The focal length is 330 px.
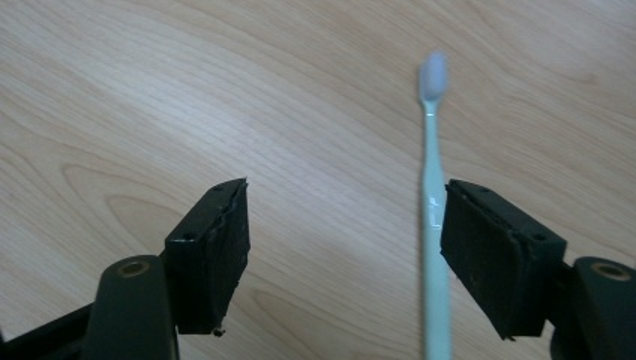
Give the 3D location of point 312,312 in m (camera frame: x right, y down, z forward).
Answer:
(-0.002, 0.066, 0.163)

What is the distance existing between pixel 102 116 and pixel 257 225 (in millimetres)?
103

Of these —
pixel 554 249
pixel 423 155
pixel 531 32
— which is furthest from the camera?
pixel 531 32

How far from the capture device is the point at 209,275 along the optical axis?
0.227ft

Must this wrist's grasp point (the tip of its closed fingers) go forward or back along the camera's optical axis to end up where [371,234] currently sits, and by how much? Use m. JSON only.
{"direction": "forward", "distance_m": 0.063}

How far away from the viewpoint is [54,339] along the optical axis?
6.0 centimetres

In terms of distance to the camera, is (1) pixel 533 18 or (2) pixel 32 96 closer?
(2) pixel 32 96

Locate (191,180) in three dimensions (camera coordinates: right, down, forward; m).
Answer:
(-0.066, 0.000, 0.172)

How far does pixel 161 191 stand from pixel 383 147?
0.403ft

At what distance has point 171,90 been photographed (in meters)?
0.182

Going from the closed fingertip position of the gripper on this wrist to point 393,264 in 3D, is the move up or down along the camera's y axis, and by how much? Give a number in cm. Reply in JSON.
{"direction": "down", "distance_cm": 3.6}

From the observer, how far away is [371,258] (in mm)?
172

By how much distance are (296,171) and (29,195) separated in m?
0.134

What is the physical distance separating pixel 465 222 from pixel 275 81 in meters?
0.138

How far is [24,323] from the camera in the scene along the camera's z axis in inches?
5.85

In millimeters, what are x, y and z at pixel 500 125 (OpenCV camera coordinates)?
(113, -34, 199)

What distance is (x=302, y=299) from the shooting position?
164 millimetres

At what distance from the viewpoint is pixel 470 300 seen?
17.3 centimetres

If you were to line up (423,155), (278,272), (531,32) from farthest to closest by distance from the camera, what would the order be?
(531,32) → (423,155) → (278,272)

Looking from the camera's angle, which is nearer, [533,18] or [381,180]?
[381,180]

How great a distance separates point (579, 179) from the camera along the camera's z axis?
0.196 m

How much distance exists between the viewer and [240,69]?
0.620 feet

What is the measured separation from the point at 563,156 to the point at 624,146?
44mm

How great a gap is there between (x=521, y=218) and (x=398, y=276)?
4.12 inches

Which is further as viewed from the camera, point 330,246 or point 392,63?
point 392,63

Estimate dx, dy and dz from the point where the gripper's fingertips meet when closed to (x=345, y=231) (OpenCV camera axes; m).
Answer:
(0.007, 0.019, 0.062)

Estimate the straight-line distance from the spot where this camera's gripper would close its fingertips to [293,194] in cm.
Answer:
6.7
